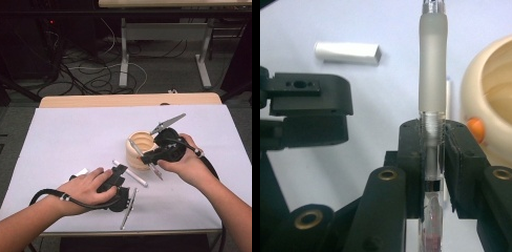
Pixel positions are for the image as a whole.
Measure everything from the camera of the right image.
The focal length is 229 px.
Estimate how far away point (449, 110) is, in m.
0.26
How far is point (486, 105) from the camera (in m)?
0.15
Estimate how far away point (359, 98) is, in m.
0.29
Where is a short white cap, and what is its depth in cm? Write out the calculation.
Position in the image: (347, 54)
Opposite edges: (314, 50), (381, 55)
Apparent size = √((381 − 314)² + (55 − 50)²) = 67 px
Actual size ≈ 9.0 cm
Depth = focal length × actual size ÷ apparent size = 229 × 9.0 ÷ 67 = 30.8 cm
